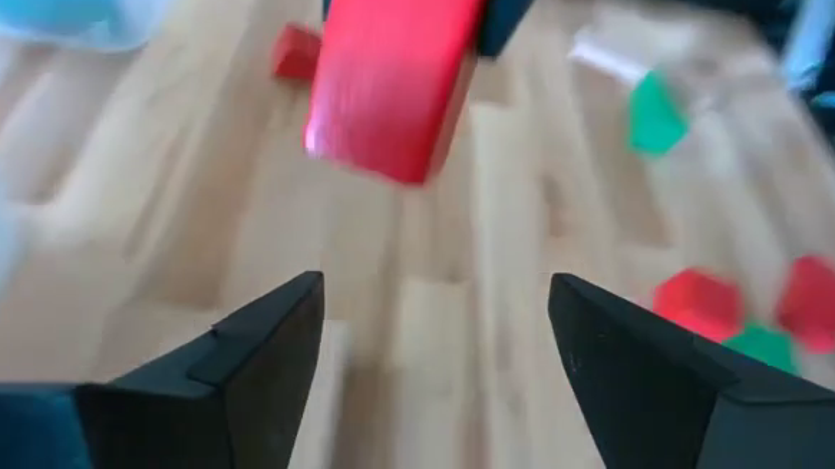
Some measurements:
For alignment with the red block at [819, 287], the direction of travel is right.
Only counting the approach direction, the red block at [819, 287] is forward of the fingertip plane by 155 mm.
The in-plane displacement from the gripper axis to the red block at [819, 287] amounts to 245 mm right and 83 mm down.
